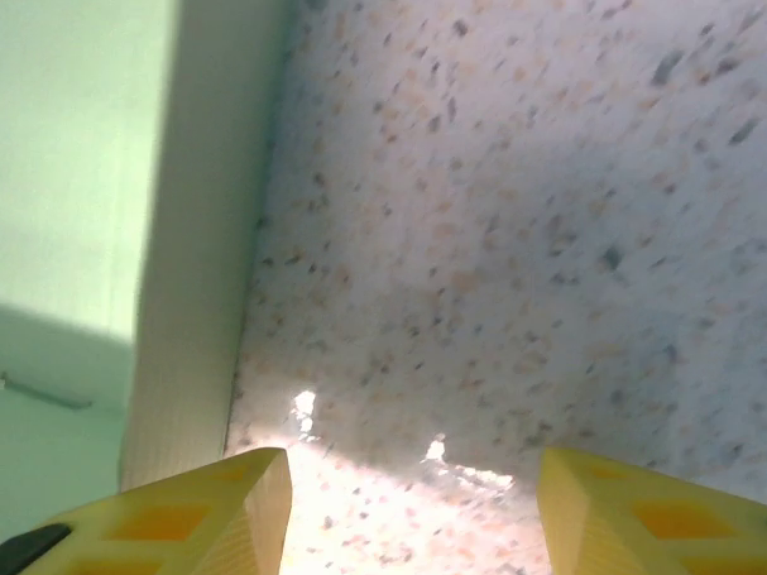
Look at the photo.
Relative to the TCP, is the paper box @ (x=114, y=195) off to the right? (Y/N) N
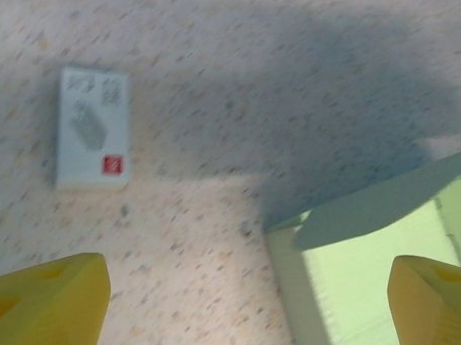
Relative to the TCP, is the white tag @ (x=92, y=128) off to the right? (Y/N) N
